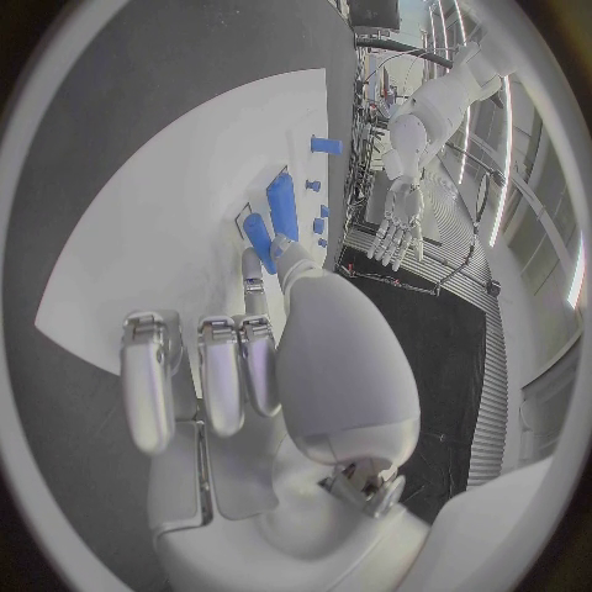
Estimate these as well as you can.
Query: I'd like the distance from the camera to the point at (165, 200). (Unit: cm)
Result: Estimated at 7.5 cm.
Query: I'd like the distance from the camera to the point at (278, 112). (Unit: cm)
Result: Estimated at 13.0 cm.
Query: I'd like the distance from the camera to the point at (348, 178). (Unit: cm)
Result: Estimated at 57.7 cm.
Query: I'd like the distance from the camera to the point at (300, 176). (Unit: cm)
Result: Estimated at 20.3 cm.
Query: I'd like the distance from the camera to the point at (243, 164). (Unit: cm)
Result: Estimated at 11.8 cm.
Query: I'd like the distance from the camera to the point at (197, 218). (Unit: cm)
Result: Estimated at 9.9 cm.
